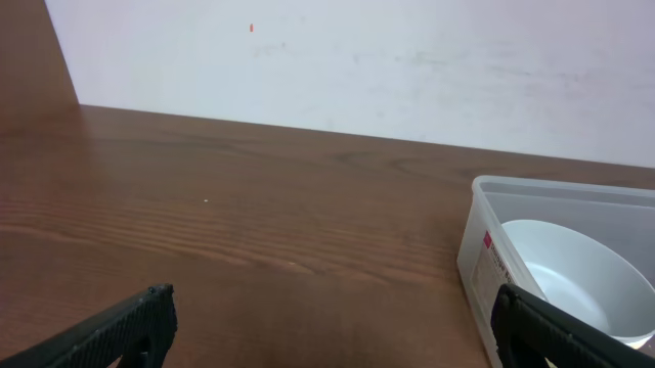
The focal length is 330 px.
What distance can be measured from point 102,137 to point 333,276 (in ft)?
1.501

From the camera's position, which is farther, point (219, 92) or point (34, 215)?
point (219, 92)

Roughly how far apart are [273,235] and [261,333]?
11.9cm

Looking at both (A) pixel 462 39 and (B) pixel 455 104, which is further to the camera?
(B) pixel 455 104

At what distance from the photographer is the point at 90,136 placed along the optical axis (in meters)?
0.532

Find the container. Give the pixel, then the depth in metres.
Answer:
(479, 245), 0.280 metres

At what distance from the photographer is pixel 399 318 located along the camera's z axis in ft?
0.937

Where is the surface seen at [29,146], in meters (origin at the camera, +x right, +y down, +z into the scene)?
(-0.448, -0.056, 0.488)

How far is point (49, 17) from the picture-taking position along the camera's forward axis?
0.556 metres

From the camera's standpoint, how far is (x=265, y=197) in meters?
0.422

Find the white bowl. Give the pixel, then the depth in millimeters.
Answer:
[573,271], 294 millimeters

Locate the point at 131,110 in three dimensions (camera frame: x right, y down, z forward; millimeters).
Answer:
(-380, -141, 629)

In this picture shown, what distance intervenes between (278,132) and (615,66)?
55.0 cm

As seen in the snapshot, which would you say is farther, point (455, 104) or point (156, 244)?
point (455, 104)

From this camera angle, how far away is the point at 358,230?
38.2 centimetres

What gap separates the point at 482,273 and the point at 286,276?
174 millimetres

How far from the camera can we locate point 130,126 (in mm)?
573

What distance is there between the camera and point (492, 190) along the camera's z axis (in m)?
0.309

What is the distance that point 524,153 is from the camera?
0.600 m

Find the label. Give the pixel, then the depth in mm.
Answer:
(495,268), 243 mm
